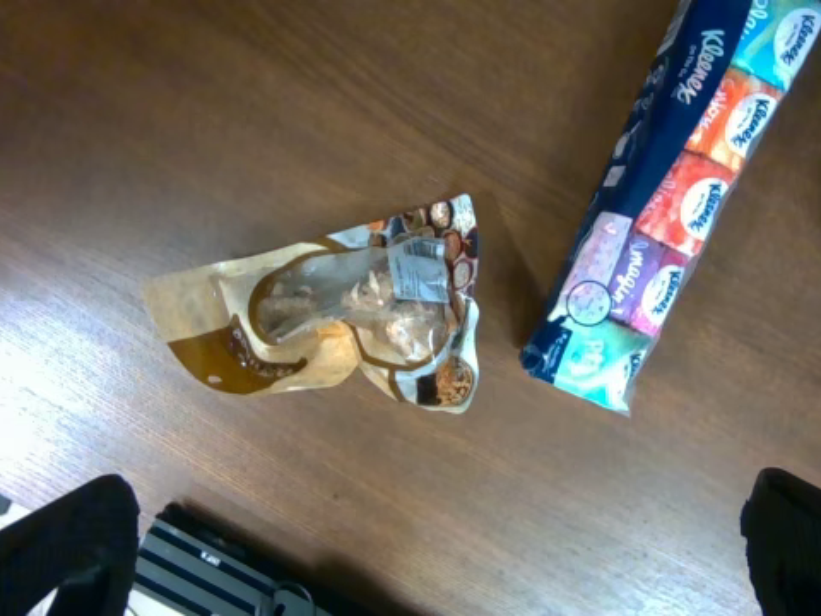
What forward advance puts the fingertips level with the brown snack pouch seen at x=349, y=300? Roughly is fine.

25 centimeters along the approach axis.

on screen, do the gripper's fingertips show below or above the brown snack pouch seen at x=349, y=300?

In the photo, the gripper's fingertips are below the brown snack pouch seen at x=349, y=300.

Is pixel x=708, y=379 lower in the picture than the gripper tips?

No.

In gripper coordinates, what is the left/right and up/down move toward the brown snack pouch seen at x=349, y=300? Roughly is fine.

Aligning the claw with the brown snack pouch seen at x=349, y=300 in the gripper frame takes 8 centimeters left and 8 centimeters down.

